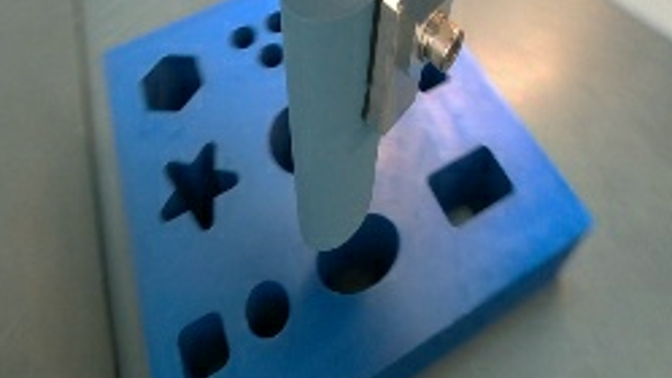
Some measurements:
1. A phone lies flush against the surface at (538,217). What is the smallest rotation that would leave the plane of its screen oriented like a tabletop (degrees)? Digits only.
0
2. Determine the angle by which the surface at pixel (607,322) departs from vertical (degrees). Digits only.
90
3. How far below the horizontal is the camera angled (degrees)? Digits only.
58
